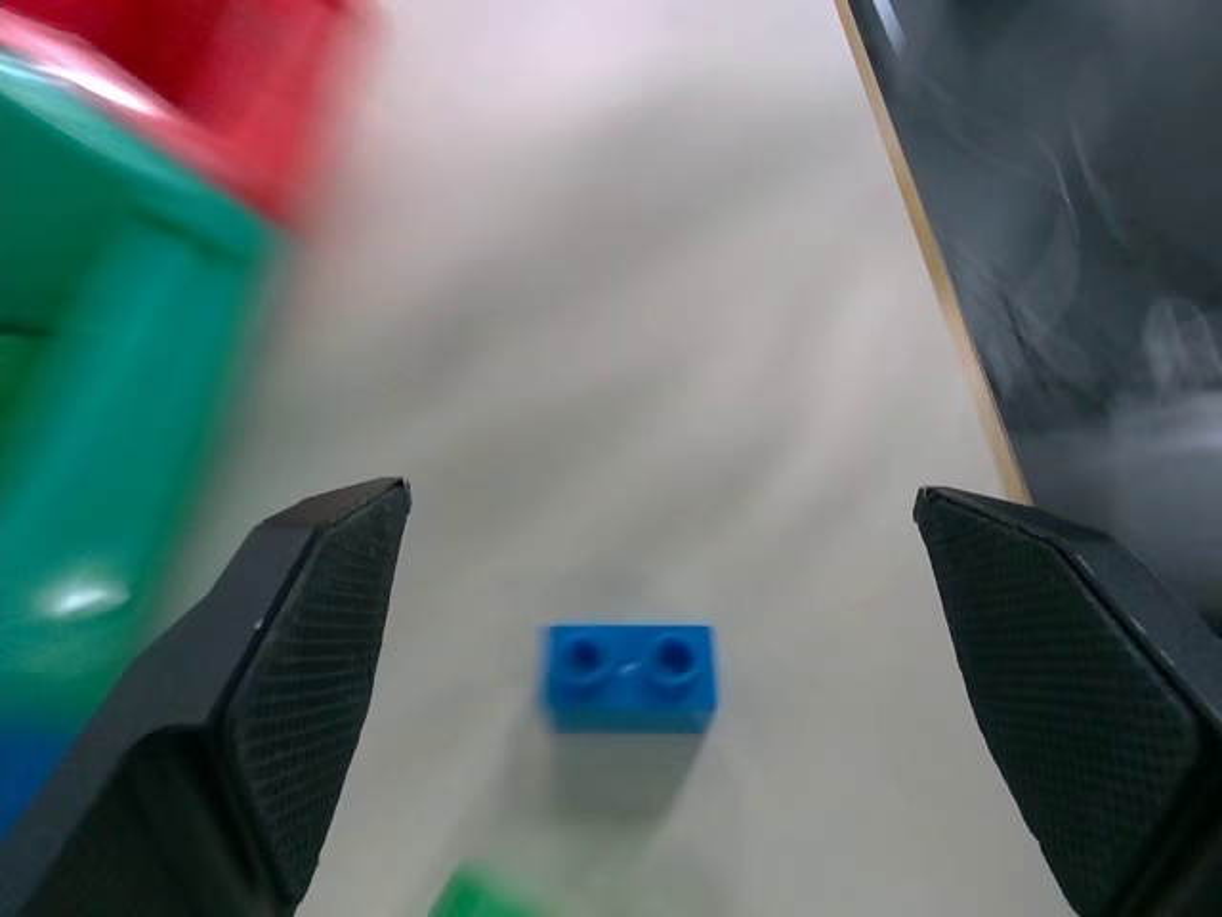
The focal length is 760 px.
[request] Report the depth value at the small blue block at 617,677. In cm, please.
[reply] Roughly 14.7 cm from the viewpoint.
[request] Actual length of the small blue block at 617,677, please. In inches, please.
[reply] I make the small blue block at 617,677 about 1.3 in.
